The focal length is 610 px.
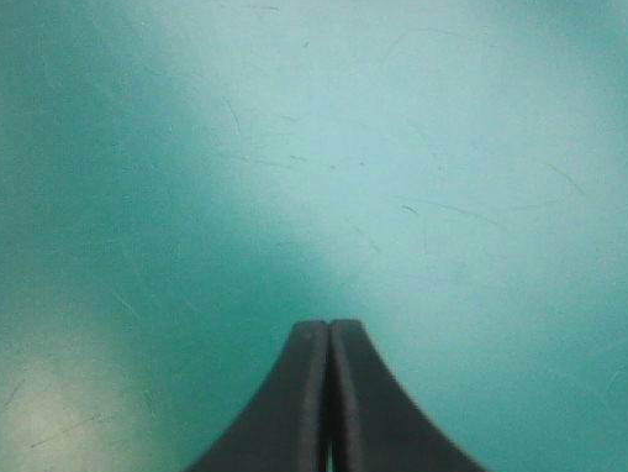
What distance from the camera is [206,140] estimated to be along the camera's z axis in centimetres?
29.1

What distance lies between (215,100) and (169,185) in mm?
46

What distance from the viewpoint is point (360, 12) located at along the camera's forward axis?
29.5 centimetres

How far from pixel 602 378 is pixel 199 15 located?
260 millimetres

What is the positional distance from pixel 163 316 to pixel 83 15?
0.148m

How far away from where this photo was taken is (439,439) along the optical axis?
78 millimetres

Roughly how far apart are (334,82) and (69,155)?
0.427ft

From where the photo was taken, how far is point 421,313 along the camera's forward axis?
293mm

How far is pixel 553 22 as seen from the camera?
29.8 cm

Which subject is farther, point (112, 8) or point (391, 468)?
point (112, 8)

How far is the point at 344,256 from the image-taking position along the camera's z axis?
0.960 feet

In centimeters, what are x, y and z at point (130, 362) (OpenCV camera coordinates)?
(-8.5, 5.8, 28.8)

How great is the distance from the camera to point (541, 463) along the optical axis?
293 millimetres

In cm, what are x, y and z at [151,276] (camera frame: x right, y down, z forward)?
(-7.6, 1.9, 28.9)

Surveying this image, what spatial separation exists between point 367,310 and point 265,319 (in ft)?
0.158

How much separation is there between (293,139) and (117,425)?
15.5cm

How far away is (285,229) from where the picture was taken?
29.2 cm

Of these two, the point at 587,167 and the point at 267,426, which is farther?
the point at 587,167

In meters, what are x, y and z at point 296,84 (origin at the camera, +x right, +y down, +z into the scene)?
(-0.008, -0.074, 0.293)

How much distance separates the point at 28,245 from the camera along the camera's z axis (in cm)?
28.7
